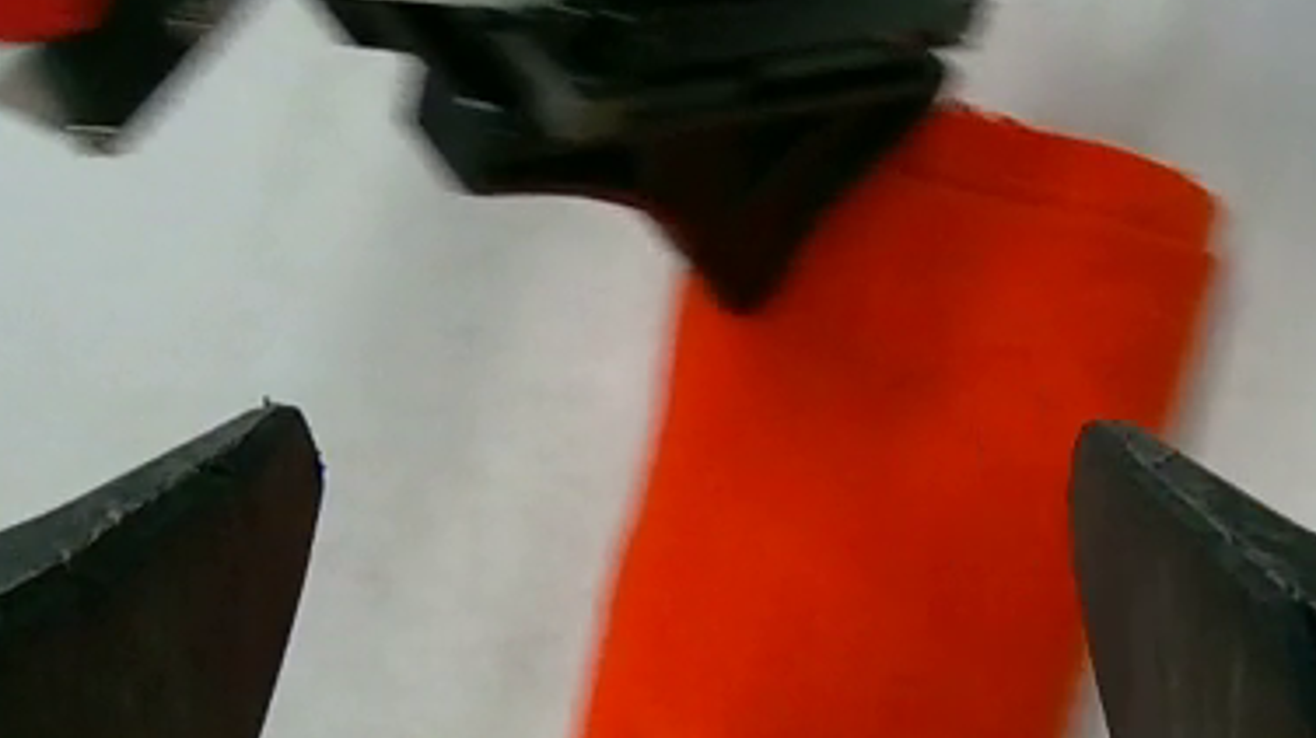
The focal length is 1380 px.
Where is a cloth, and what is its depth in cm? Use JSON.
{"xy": [841, 655], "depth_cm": 28.4}
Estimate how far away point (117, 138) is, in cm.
17.7
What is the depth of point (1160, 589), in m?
0.117
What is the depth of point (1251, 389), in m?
0.321
